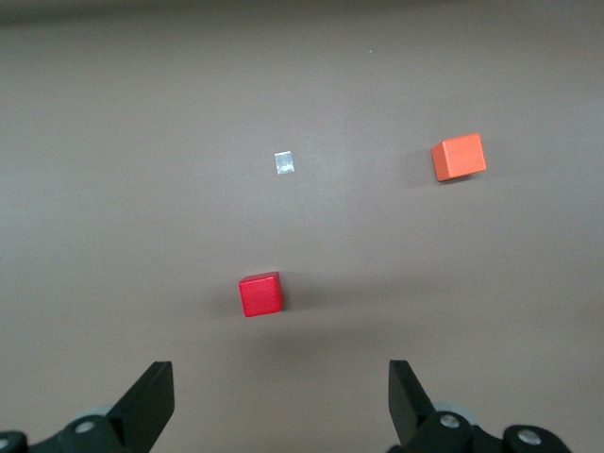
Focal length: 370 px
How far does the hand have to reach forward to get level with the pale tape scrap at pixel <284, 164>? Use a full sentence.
Moving straight along its axis, the tool tip reaches the level of the pale tape scrap at pixel <284, 164> after 37.6 centimetres.

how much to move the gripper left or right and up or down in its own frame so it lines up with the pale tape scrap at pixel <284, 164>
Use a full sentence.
The alignment correction needed for the pale tape scrap at pixel <284, 164> in the gripper frame is 2.0 centimetres left and 12.5 centimetres up.

